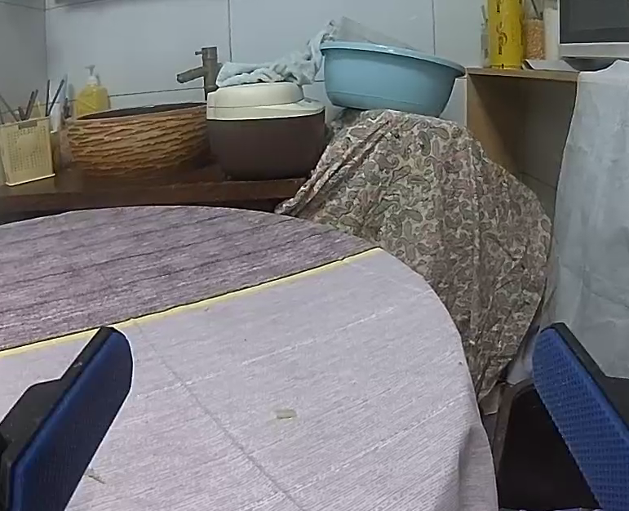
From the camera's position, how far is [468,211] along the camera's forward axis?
1.007 meters

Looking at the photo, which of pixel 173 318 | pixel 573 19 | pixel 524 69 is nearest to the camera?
pixel 173 318

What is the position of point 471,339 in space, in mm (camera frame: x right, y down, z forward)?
(349, 197, 1088)

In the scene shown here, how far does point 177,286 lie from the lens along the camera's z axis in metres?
0.519

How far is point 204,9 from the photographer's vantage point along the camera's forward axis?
4.152 feet

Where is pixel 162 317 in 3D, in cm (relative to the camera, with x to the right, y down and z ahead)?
(-14.1, 6.1, 45.4)

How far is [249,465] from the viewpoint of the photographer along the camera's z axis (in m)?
0.282

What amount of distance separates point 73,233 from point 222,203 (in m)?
0.367

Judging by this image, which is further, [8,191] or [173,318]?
[8,191]

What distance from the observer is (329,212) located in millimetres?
998

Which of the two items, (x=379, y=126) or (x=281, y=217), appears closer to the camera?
(x=281, y=217)

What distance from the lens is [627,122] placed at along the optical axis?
2.025 feet

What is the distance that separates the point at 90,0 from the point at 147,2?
18.5cm

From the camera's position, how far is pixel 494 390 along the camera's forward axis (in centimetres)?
119.1

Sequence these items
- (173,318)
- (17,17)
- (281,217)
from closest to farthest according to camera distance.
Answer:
(173,318) → (281,217) → (17,17)

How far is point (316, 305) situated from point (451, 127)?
65.3 centimetres

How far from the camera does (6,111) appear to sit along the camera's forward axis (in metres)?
1.079

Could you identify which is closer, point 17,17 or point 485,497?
point 485,497

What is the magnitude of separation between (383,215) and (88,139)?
653mm

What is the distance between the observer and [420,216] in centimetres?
99.8

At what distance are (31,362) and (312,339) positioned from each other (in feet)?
0.794

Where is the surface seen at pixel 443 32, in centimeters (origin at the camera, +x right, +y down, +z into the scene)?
(37.2, -63.6, 131.2)

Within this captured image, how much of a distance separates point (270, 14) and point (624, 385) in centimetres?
139.6
